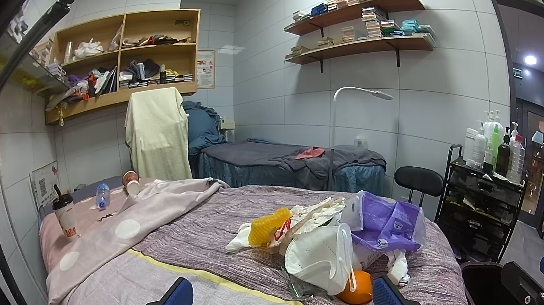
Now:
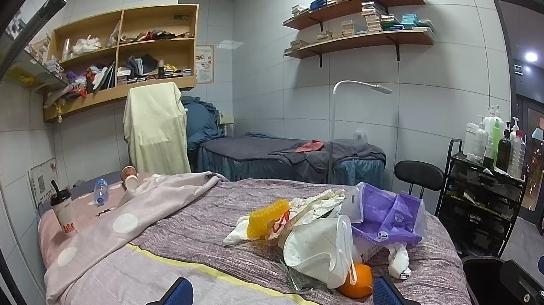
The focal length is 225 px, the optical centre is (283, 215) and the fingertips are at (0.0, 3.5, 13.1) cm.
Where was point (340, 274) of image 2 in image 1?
[339, 282]
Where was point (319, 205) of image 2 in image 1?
[320, 213]
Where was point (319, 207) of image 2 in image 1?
[319, 215]
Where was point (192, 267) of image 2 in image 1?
[195, 273]
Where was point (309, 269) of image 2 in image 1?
[309, 277]
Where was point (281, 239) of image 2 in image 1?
[283, 247]
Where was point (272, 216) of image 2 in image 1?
[273, 224]
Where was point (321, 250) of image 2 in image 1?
[322, 258]
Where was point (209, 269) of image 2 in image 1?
[212, 275]
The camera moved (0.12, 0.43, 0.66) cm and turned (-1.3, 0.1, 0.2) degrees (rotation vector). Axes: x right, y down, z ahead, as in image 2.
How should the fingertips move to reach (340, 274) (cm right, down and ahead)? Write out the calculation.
Same point in image 1: (339, 282)
Lens distortion: small
Corrected for the turn = (339, 282) rotated by (1.3, -0.1, -0.2) degrees = (338, 276)
Shift in x = 338 - 340 = -2 px, too small to triangulate
Depth by eye ≈ 26.4 cm
Right of the camera ≈ 6.9 cm
Down from the camera ≈ 7.3 cm
From the fingertips = (right, down, depth) - fingertips = (6.9, 7.3, 26.4) - (0.0, 3.5, 13.1) = (6.9, 3.8, 13.3) cm
Between the fingers? no
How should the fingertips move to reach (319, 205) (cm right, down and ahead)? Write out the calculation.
Same point in image 1: (320, 213)
Lens distortion: small
Corrected for the turn = (320, 213) rotated by (1.3, -0.1, -0.2) degrees = (320, 208)
Shift in y = 208 - 205 = 3 px, too small to triangulate
Depth by eye ≈ 30.9 cm
Right of the camera = (x - centre x) * depth / focal length = (319 - 283) * 30.9 / 225 = 4.9 cm
Down from the camera = (y - centre y) * depth / focal length = (205 - 215) * 30.9 / 225 = -1.4 cm
From the fingertips = (right, down, depth) - fingertips = (4.9, -1.4, 30.9) - (0.0, 3.5, 13.1) = (4.9, -4.9, 17.8) cm
Between the fingers? no
